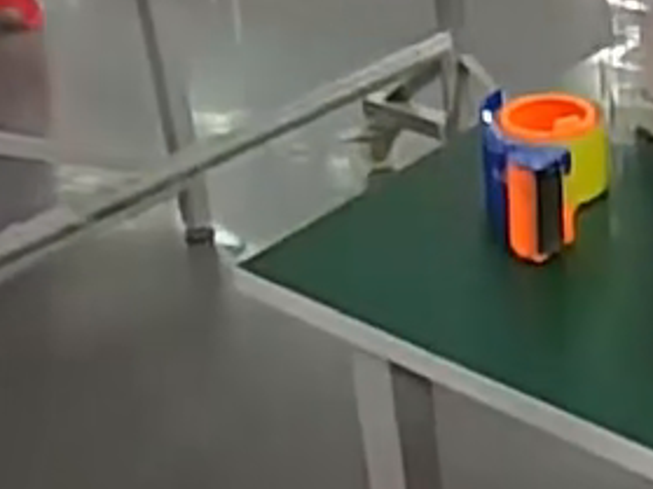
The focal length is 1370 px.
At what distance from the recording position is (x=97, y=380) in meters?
1.907

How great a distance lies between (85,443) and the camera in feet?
6.239

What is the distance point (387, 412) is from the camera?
1037 mm

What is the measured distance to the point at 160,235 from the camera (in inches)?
100.70

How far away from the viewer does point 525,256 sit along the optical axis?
946mm

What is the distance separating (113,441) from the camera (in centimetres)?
190.7

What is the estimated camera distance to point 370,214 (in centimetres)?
101.6

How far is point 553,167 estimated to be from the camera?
3.015ft
